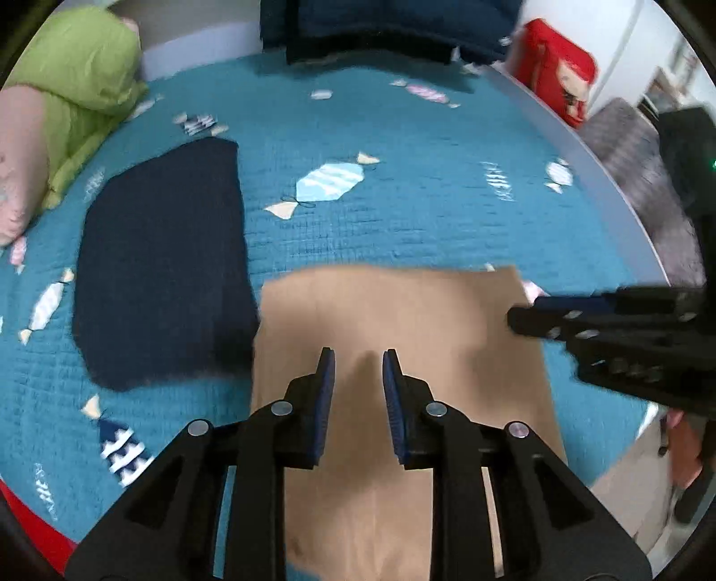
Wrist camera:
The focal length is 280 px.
> Need depth of the spot at x=223, y=89 from the camera.
approximately 0.445 m
> Estimate how far the spot at x=392, y=145 lies from the spot at x=300, y=280 in the physical scene.
approximately 0.323 m
> Tell me the distance between the spot at x=242, y=109 and the spot at x=223, y=89.
approximately 0.149 m
> Figure out whether the spot at x=168, y=270 or the spot at x=300, y=280 is nearer the camera.
the spot at x=300, y=280
> Is the spot at x=189, y=189 at less than 0.44 m from the camera? (Y/N)
Y
> What's the z-distance of the spot at x=392, y=145 from the camera?
approximately 0.392 m
